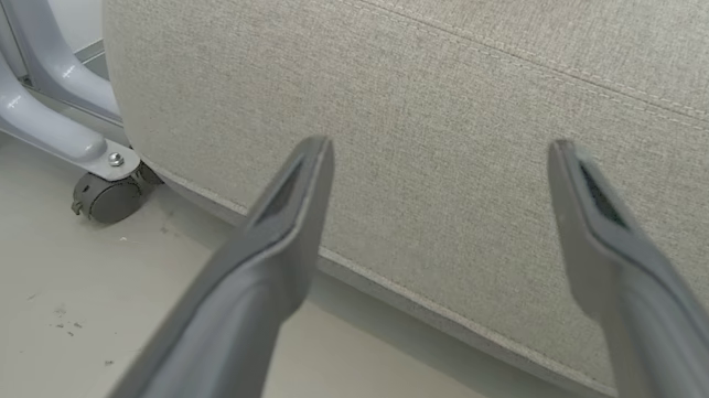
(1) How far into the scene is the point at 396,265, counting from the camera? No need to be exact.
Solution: around 0.41 m
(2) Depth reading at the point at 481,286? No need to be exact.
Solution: around 0.37 m
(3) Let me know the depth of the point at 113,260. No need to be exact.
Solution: around 0.58 m
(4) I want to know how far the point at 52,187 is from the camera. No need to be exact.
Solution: around 0.64 m
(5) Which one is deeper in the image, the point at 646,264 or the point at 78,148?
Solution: the point at 78,148
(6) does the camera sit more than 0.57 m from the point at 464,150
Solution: no
